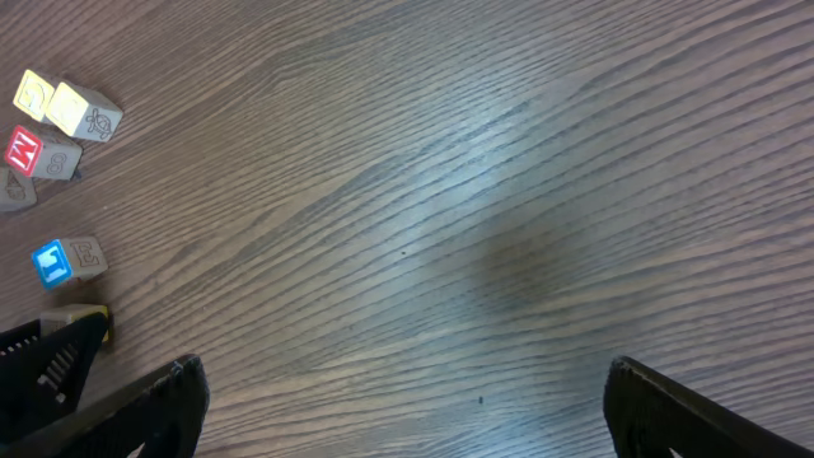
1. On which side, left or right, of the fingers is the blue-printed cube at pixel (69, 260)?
Left
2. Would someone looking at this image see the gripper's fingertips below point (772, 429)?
No
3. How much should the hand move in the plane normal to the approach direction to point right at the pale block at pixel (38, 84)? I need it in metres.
Left: 0.27 metres / up: 0.04 metres
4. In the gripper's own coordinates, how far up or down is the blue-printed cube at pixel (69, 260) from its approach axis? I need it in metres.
Down: 0.08 metres
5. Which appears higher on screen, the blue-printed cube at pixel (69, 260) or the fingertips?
The blue-printed cube at pixel (69, 260)
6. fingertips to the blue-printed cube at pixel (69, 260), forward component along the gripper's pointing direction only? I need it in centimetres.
~20 centimetres
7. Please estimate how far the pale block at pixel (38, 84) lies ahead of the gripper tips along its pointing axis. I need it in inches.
~10 inches
